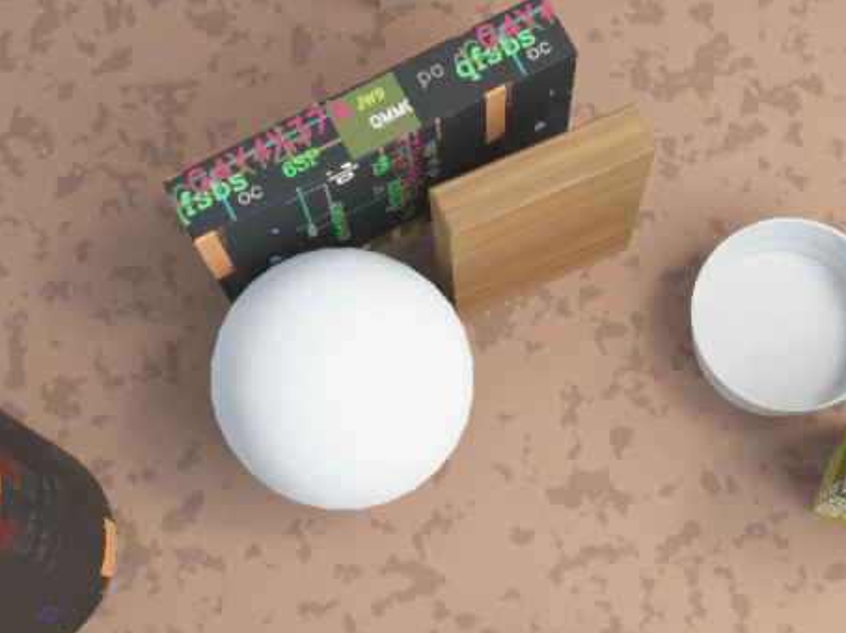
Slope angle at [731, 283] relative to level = 0 degrees
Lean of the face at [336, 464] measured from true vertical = 40 degrees
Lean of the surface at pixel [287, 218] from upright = 0 degrees
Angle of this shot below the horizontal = 74 degrees
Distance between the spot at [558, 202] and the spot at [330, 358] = 7 cm
